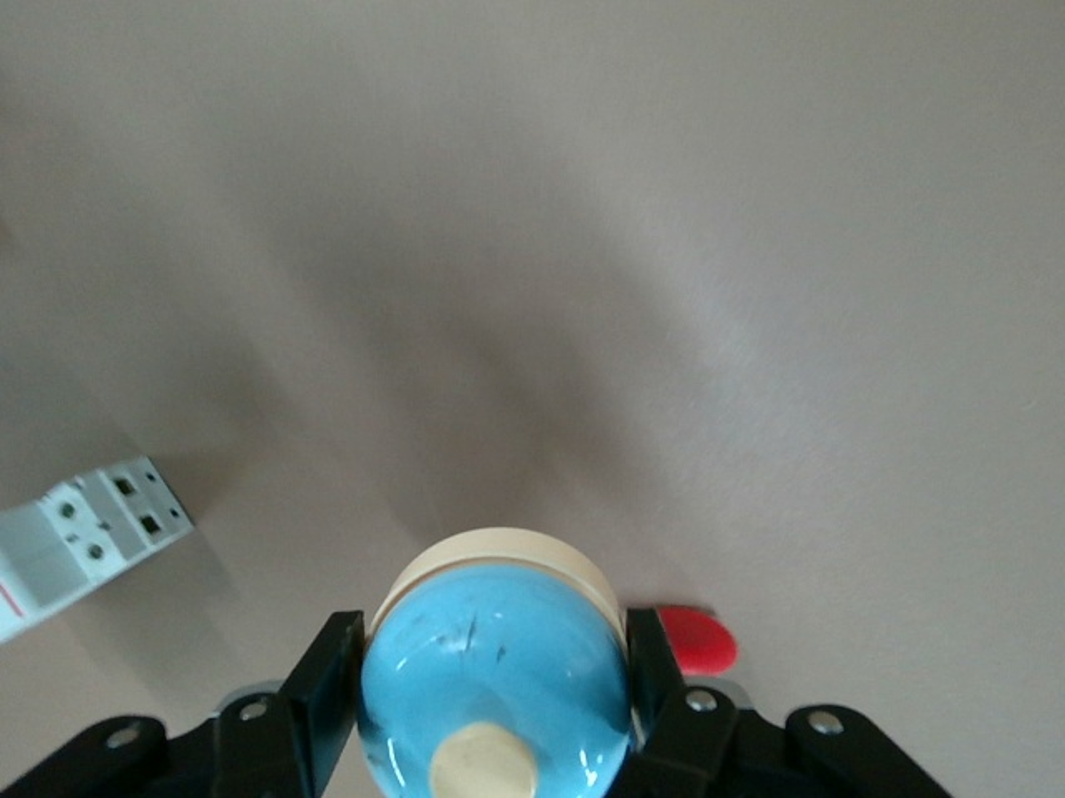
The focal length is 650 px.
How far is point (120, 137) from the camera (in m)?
0.246
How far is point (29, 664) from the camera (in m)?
0.283
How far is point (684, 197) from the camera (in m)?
0.229
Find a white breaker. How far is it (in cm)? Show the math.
Pixel: (105, 519)
Edge pixels: (46, 493), (98, 586)
Size in the image = √((98 − 46)² + (586 − 493)²) = 107 px
True size ≈ 3.7 cm
Depth = focal length × true size ÷ size in the image = 650 × 3.7 ÷ 107 = 22.5 cm
